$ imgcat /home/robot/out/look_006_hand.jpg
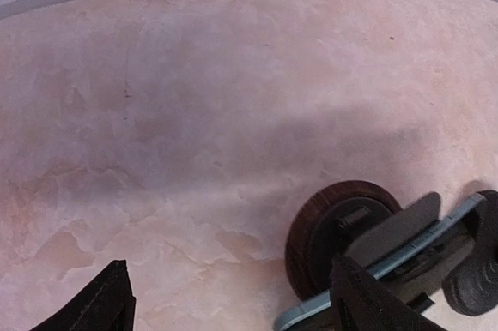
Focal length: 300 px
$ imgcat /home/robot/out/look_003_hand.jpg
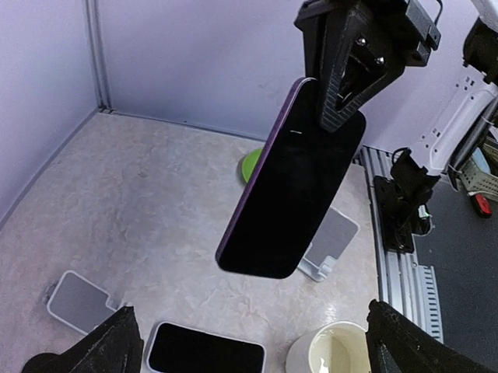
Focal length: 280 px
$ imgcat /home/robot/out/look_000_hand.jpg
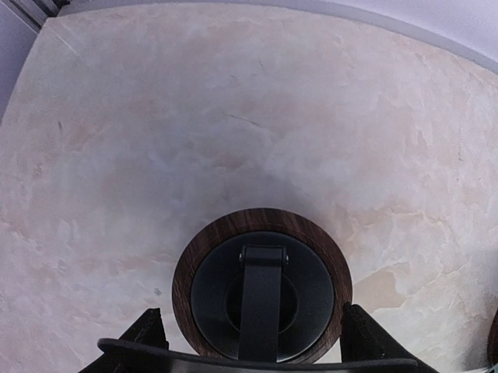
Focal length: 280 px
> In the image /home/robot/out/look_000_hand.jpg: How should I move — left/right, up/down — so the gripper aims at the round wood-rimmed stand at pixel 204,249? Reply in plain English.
Shift 2.3 centimetres left and 0.4 centimetres up.
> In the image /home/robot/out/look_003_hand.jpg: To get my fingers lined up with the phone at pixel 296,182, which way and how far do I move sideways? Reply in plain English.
For the phone at pixel 296,182: 2.9 centimetres right.
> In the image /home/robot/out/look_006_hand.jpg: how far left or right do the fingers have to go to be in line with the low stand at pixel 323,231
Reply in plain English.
About 5.6 centimetres right, I think.
